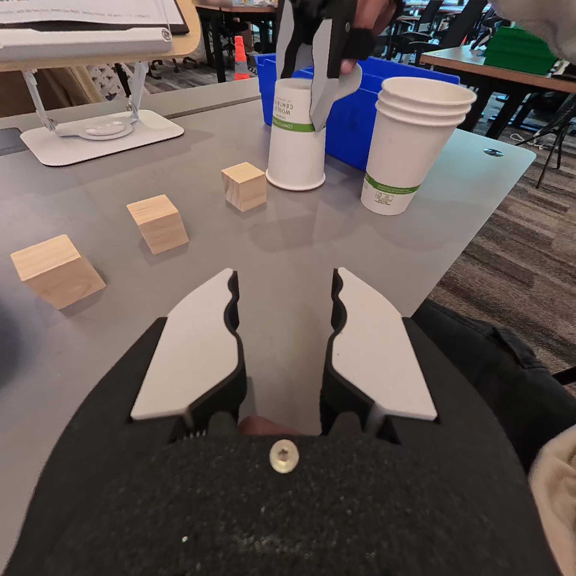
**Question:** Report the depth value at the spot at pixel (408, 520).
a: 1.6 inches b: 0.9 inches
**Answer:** a: 1.6 inches

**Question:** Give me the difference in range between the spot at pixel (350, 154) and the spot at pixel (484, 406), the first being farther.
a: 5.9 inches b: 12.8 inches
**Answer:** b: 12.8 inches

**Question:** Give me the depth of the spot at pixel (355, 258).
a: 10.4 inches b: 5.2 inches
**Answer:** a: 10.4 inches

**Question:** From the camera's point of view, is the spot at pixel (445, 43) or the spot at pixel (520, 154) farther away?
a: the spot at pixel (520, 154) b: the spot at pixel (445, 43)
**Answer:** b: the spot at pixel (445, 43)

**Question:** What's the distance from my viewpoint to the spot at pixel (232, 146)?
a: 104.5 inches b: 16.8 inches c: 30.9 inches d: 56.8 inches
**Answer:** b: 16.8 inches

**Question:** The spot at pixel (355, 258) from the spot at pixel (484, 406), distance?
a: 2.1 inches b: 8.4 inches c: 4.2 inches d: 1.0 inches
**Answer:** b: 8.4 inches

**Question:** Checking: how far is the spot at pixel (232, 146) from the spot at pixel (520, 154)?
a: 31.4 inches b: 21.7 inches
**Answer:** b: 21.7 inches

